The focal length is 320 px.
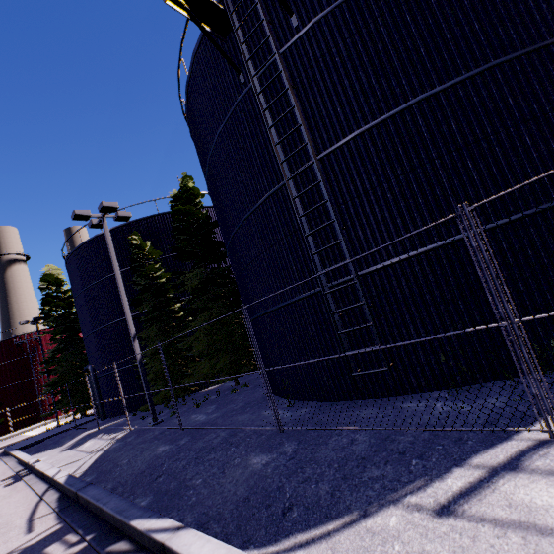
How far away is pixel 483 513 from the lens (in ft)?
10.5

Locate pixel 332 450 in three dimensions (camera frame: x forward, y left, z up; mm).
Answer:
(5566, -1008, -3117)

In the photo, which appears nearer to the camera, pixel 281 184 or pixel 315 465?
pixel 315 465

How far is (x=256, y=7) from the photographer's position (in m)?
8.76

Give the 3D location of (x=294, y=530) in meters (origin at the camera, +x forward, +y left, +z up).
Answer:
(4.15, -0.24, -3.38)

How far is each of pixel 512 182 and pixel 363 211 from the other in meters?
2.94

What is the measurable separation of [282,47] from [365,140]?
142 inches

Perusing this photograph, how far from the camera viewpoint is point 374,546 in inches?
135

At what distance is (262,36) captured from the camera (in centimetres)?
871

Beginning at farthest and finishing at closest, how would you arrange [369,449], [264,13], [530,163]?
1. [264,13]
2. [530,163]
3. [369,449]

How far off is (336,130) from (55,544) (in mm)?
10180

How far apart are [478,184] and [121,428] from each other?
18060 mm

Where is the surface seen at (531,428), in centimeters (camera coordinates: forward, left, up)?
(390, -331, -196)

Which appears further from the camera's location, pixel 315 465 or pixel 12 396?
pixel 12 396

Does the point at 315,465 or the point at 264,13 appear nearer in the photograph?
the point at 315,465

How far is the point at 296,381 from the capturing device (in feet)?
31.5

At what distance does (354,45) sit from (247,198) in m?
4.82

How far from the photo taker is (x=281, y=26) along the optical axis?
8.34 meters

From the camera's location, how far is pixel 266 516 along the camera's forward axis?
467 cm

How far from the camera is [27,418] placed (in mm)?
43279

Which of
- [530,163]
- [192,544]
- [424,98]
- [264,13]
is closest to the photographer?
[192,544]

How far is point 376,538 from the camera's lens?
350 cm

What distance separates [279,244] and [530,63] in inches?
265
